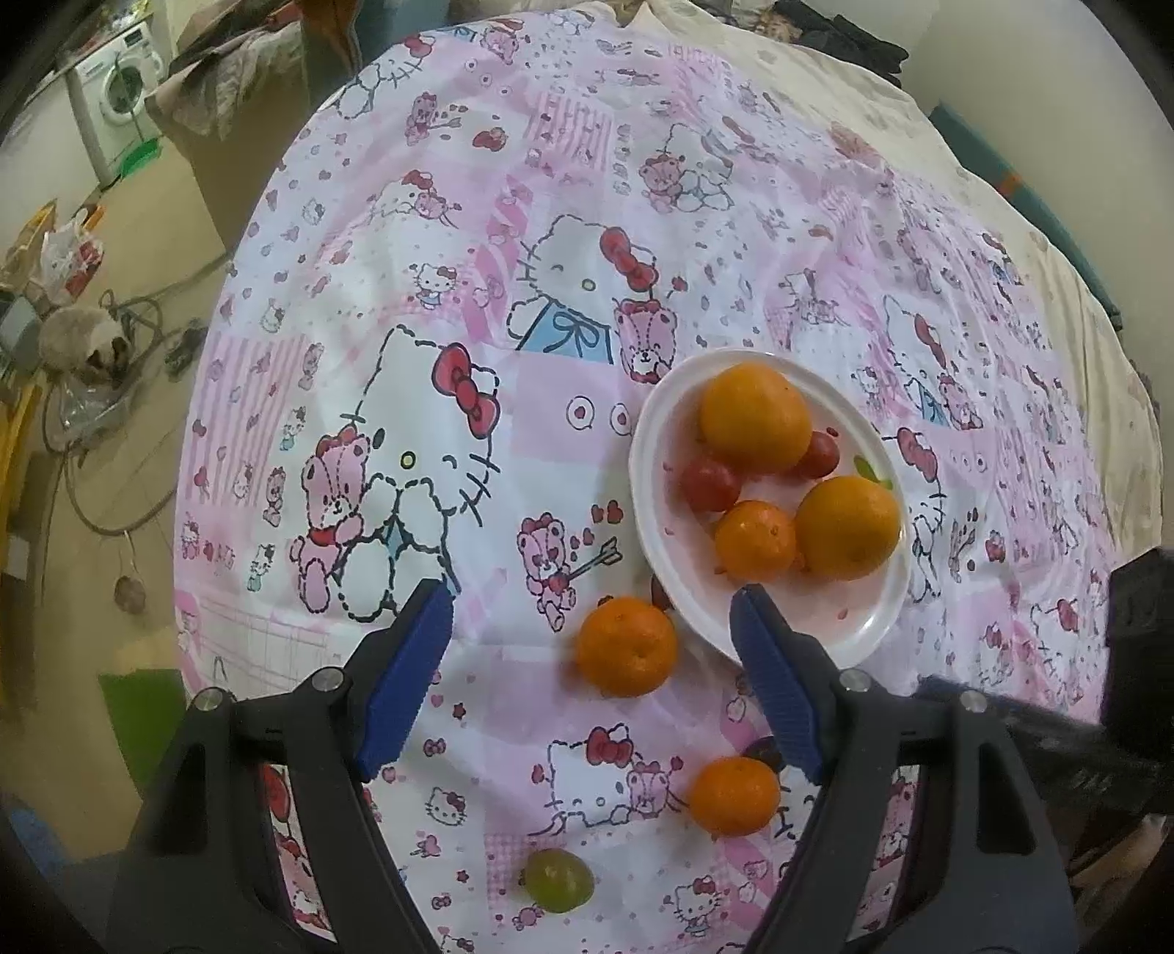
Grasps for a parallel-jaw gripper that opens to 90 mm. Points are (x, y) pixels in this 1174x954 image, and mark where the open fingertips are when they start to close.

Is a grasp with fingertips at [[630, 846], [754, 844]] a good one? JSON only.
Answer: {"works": false, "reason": "misses"}

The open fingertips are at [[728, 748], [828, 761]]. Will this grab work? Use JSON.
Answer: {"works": false, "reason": "slips"}

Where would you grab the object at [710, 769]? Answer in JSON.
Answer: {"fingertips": [[684, 840], [762, 738]]}

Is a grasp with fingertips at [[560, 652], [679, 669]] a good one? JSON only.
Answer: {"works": true}

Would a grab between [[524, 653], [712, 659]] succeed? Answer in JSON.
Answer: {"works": false, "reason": "blocked"}

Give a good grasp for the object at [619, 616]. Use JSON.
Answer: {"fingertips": [[563, 586], [677, 705]]}

